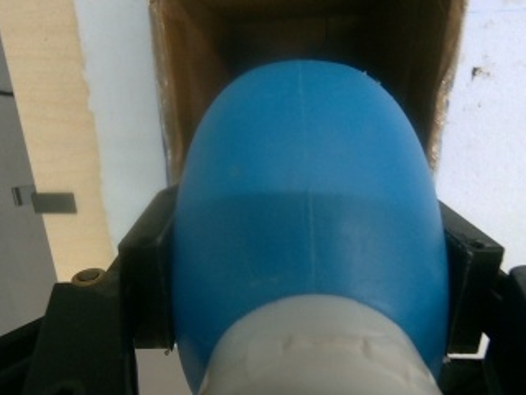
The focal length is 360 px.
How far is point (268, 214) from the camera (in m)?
0.067
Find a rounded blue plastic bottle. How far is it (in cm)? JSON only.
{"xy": [308, 216], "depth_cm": 6.6}
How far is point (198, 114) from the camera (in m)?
0.161
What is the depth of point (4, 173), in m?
1.077
